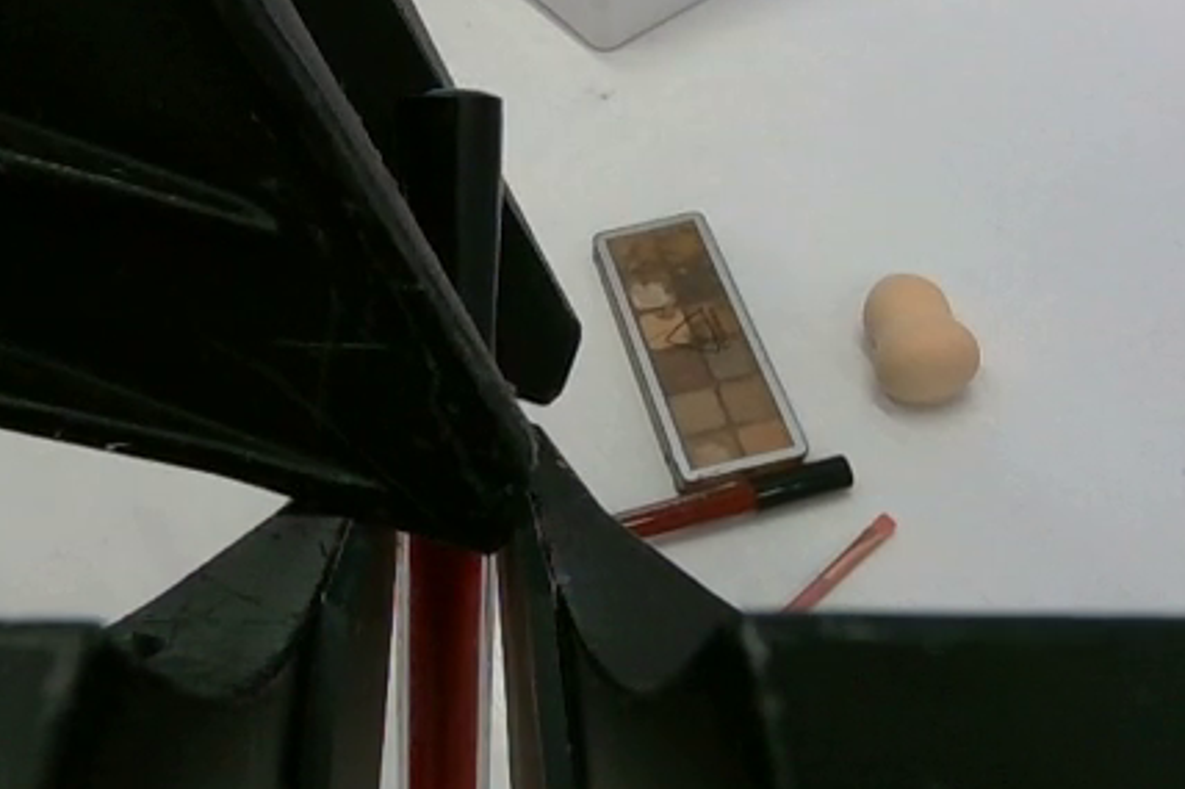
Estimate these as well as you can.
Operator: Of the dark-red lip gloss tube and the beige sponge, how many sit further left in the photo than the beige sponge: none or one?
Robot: one
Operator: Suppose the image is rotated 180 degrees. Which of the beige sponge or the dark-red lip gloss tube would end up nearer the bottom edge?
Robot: the beige sponge
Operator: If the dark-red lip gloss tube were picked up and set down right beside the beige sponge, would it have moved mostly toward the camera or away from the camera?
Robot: away from the camera
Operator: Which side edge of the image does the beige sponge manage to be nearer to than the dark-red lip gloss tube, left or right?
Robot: right
